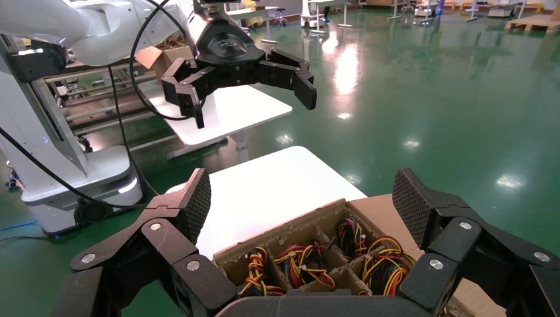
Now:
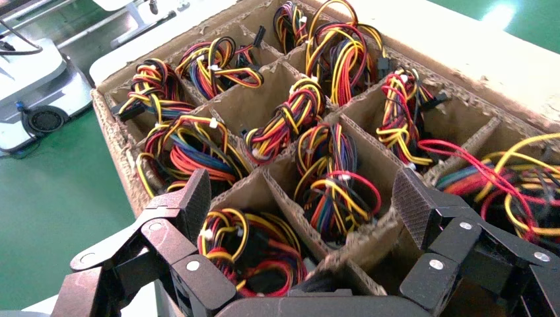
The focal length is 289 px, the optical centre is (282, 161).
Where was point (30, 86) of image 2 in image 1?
[96, 183]
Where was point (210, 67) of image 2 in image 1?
[301, 266]
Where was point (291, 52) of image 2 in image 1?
[354, 262]
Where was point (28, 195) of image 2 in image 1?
[49, 283]
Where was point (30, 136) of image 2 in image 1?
[75, 223]
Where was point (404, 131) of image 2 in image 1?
out of view
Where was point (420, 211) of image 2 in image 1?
on the gripper
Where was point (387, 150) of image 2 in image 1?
out of view
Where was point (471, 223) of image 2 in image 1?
on the gripper
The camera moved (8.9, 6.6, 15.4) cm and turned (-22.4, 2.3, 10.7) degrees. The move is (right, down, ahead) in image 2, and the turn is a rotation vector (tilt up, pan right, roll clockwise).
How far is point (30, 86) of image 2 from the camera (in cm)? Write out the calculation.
Match in image 1: (96, 183)
Lens distortion: small
Without the rotation = (96, 183) rotated by (22.4, -2.3, -10.7) degrees = (71, 105)
Parallax in x = 71 - 30 = 41 px
Pixels from centre = 71 - 282 = -211 px
Depth = (focal length × move right - pixels from centre × move ahead) / parallax = (289 × 8.9 - (-211) × 15.4) / 41 = (2572.1 - (-3249.4)) / 41 = 5821.5 / 41 = 142.0 cm
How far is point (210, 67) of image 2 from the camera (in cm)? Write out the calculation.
Match in image 1: (301, 266)
Lens distortion: small
Without the rotation = (301, 266) rotated by (22.4, -2.3, -10.7) degrees = (296, 145)
Parallax in x = 296 - 210 = 86 px
Pixels from centre = 296 - 282 = 14 px
Depth = (focal length × move right - pixels from centre × move ahead) / parallax = (289 × 8.9 - 14 × 15.4) / 86 = (2572.1 - 215.6) / 86 = 2356.5 / 86 = 27.4 cm
